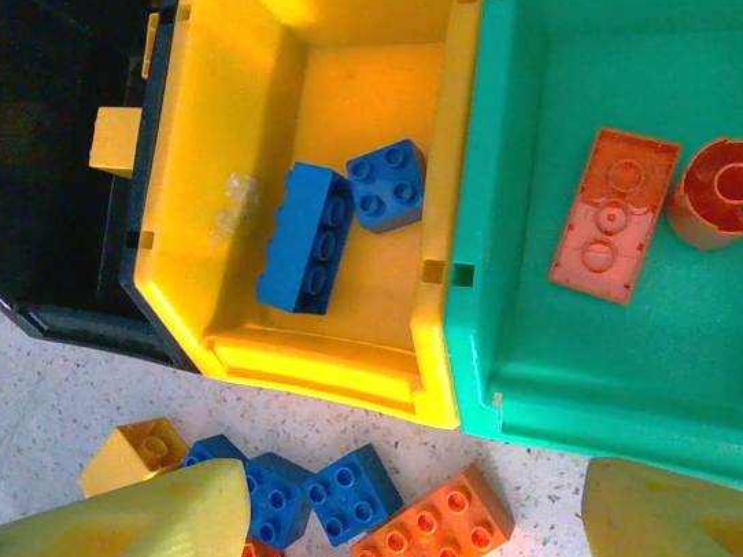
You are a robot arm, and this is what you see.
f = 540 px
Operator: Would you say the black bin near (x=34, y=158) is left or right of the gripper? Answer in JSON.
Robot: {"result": "left"}
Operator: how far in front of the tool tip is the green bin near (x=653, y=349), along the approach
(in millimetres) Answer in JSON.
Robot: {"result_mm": 110}
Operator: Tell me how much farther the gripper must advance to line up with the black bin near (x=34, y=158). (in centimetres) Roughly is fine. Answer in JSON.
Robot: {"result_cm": 20}
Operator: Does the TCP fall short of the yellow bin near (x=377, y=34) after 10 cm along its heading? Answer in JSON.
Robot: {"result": true}
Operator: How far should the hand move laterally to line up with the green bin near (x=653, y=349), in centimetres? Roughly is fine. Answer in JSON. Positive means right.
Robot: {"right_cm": 10}
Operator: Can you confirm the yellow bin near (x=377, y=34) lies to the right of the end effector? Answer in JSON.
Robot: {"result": false}
